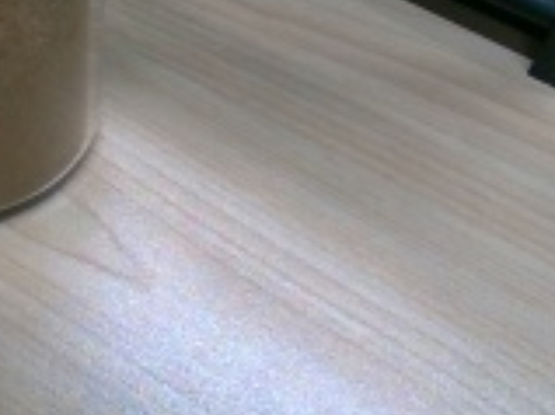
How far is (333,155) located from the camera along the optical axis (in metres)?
0.116

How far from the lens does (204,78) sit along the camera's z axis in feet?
0.396

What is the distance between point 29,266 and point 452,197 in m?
0.062

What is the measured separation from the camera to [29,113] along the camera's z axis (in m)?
0.086

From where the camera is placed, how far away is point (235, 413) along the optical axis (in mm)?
86

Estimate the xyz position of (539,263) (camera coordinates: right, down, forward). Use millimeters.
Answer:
(37, 8, 110)

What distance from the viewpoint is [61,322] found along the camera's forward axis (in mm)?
88

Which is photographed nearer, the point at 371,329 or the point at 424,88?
the point at 371,329

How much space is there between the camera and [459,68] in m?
0.137

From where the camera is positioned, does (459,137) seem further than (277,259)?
Yes

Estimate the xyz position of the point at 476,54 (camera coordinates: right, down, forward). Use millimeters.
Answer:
(36, -28, 140)

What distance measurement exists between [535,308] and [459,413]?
0.021m

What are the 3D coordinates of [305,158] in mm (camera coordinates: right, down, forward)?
(4, -7, 114)

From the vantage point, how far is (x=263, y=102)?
12.0cm

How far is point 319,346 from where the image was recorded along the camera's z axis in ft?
0.307

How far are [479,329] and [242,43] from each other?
0.200 feet

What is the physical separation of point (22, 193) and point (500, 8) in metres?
0.092

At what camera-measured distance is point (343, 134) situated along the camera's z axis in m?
0.119

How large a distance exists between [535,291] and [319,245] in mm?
31

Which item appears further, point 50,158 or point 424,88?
point 424,88
